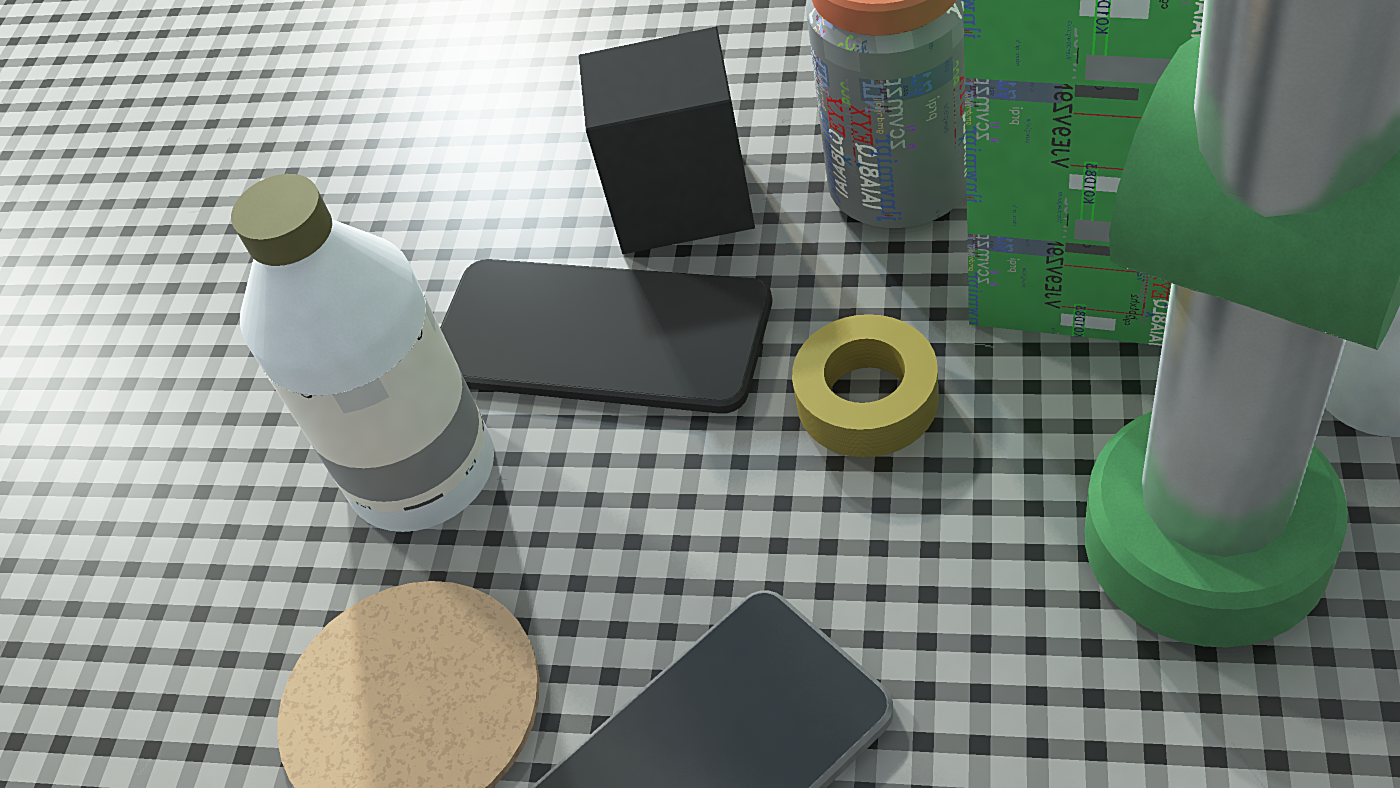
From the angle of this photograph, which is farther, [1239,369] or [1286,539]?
[1286,539]

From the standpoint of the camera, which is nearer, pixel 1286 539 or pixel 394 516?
pixel 1286 539

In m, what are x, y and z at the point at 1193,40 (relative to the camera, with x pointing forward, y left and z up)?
(0.379, -0.129, 0.093)

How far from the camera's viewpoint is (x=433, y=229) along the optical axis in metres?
0.684

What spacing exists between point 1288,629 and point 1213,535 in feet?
0.170

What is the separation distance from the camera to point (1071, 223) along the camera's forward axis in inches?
21.08

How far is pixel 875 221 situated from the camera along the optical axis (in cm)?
63.0

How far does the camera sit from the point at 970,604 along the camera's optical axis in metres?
0.522

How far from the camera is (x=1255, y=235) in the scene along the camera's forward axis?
0.356m

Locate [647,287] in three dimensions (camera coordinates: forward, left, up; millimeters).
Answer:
(629, 23, 46)

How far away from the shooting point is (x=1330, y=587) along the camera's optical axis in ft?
1.654

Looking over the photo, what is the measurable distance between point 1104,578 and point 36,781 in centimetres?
39.9

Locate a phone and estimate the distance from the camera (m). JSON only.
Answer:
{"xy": [608, 334], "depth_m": 0.616}

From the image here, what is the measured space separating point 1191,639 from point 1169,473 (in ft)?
0.225

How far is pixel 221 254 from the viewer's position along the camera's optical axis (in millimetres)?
697

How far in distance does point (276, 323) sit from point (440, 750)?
162 mm

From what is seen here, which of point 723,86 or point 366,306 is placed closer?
point 366,306

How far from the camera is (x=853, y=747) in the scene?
19.23 inches
